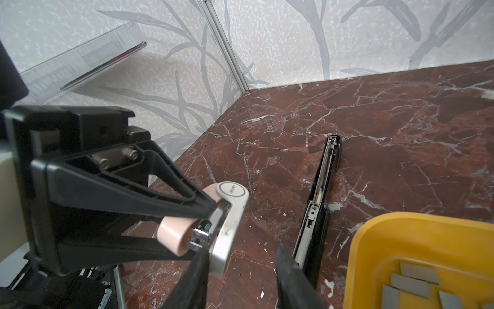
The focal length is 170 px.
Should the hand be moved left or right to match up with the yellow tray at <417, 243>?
right

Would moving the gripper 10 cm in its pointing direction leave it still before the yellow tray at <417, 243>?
No.

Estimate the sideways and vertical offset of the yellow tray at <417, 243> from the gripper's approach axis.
18.1 cm to the right, 6.6 cm down.

